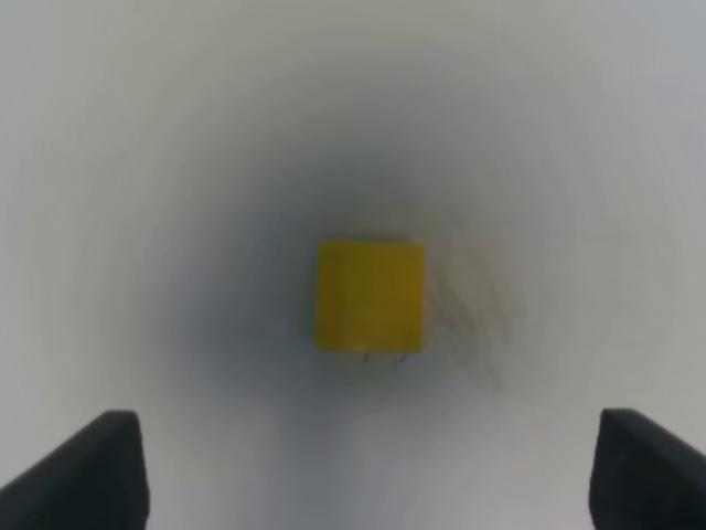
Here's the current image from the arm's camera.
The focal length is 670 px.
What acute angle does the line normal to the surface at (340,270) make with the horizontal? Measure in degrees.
about 80°
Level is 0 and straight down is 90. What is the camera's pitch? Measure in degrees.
about 84°
